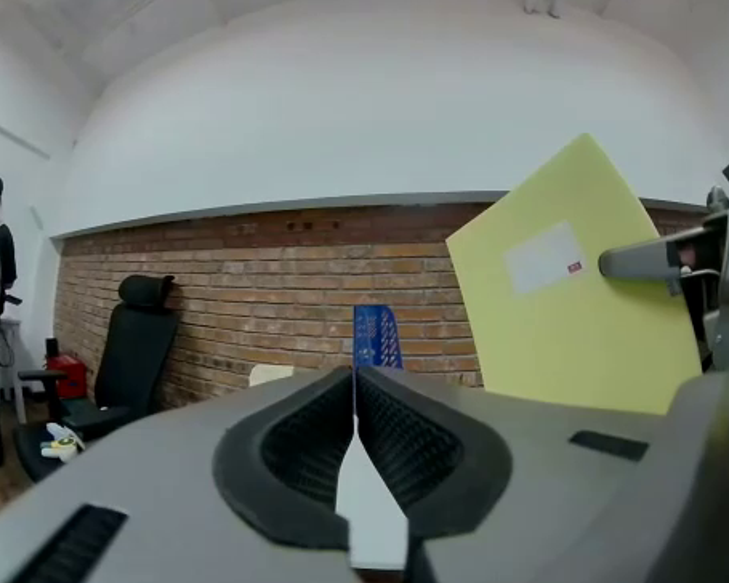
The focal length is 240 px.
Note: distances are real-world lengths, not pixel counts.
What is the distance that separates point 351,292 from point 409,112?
73.3cm

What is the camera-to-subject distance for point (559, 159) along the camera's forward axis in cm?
19.1

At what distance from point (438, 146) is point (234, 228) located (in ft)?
2.98

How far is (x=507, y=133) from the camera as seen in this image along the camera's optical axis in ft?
2.37

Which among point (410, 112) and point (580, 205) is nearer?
point (580, 205)

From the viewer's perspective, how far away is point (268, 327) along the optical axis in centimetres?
92.0

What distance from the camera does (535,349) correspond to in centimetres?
23.7

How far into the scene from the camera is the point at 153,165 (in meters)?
0.91

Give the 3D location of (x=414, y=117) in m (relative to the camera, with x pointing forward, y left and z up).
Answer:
(0.765, -0.198, 0.655)

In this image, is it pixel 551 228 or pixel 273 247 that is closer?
pixel 551 228

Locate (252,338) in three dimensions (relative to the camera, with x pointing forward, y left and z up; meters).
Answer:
(0.926, 0.446, -0.200)

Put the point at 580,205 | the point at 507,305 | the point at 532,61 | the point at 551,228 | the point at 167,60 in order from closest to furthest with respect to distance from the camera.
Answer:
the point at 580,205, the point at 551,228, the point at 507,305, the point at 532,61, the point at 167,60

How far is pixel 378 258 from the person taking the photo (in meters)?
0.89

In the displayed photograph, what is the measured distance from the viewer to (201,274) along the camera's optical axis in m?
0.97

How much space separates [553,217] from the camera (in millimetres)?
211

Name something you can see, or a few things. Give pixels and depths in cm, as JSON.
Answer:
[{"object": "folder", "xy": [574, 281], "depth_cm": 19.9}, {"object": "file holder", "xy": [374, 335], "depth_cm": 67.6}]

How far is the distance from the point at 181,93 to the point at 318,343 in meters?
1.64

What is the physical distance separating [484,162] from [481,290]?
678mm
